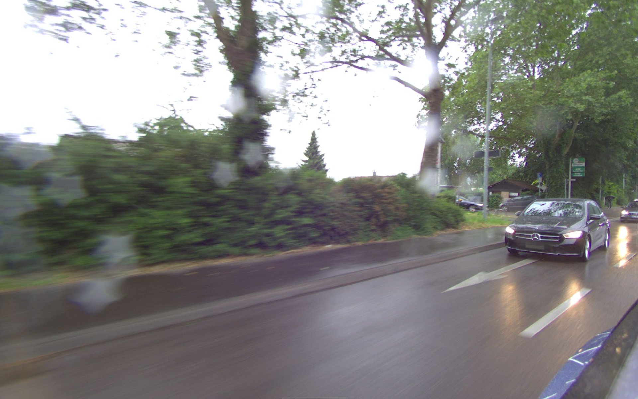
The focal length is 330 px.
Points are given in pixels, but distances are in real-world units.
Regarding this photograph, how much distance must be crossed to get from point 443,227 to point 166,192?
34.7 ft

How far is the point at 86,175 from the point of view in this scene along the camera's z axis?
570 centimetres

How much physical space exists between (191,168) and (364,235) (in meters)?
5.32

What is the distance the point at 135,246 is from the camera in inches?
243

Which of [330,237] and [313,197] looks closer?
[313,197]

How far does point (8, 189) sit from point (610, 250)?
14127mm

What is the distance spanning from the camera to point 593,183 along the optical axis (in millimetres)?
35998

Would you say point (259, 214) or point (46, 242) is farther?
point (259, 214)

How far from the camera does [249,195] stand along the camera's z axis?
769 cm

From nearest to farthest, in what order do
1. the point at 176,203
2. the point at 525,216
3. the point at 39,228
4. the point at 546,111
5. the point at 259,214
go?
the point at 39,228 → the point at 176,203 → the point at 259,214 → the point at 525,216 → the point at 546,111

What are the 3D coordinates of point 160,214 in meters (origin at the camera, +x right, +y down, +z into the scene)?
(-2.85, 0.34, 6.11)

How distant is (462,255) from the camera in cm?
879

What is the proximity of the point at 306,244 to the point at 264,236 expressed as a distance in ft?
4.40

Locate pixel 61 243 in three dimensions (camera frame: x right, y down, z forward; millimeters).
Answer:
(-4357, 786, 5672)

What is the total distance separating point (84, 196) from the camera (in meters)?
5.64

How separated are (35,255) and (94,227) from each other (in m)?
0.91

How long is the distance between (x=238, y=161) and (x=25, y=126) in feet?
12.2

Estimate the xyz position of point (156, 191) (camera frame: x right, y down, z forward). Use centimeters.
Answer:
(-311, -8, 649)

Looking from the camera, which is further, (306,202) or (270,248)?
(306,202)

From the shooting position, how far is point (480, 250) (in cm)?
951

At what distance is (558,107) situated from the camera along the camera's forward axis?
90.2 ft

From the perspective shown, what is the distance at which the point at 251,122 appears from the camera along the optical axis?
7810 millimetres

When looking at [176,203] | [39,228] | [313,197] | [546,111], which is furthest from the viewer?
[546,111]
